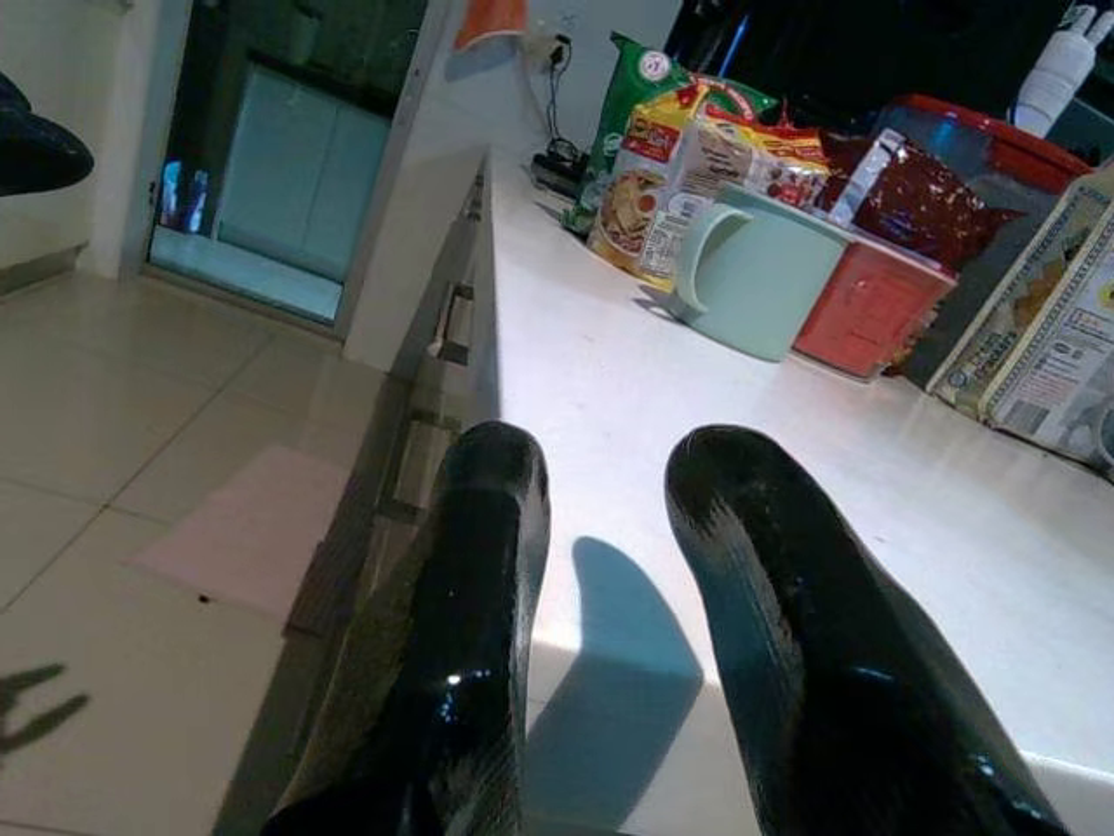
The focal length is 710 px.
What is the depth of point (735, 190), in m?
0.394
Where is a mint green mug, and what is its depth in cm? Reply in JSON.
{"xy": [756, 262], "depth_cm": 38.7}
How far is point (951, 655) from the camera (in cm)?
6.6
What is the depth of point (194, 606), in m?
1.024
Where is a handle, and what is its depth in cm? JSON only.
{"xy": [718, 216], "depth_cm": 37.4}
